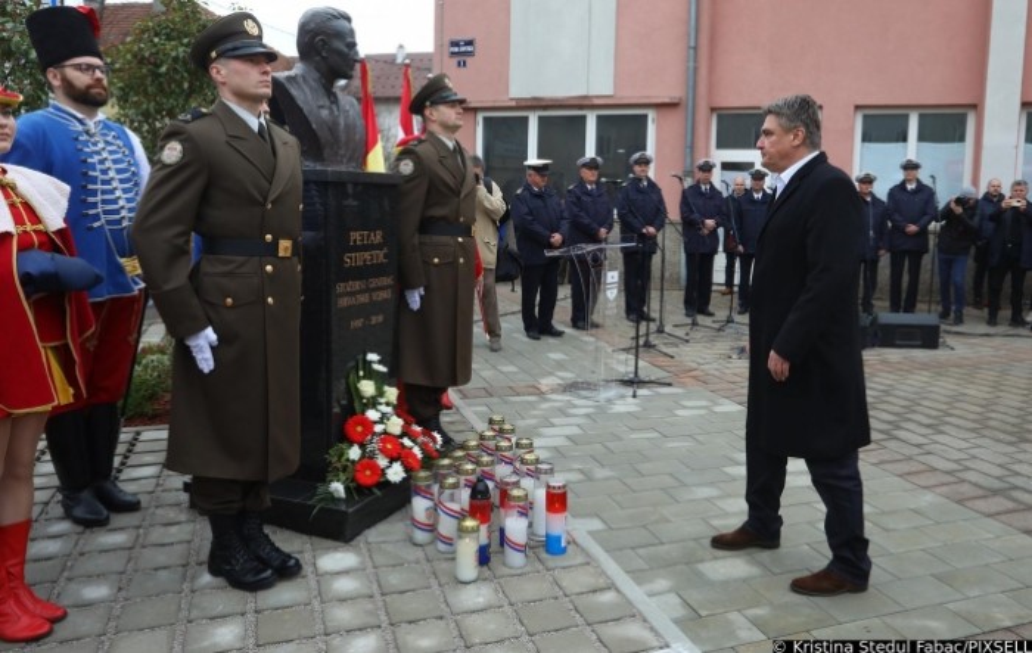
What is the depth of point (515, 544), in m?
3.875
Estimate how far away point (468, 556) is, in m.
3.725
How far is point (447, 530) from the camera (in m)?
3.998
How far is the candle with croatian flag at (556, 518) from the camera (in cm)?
400.4
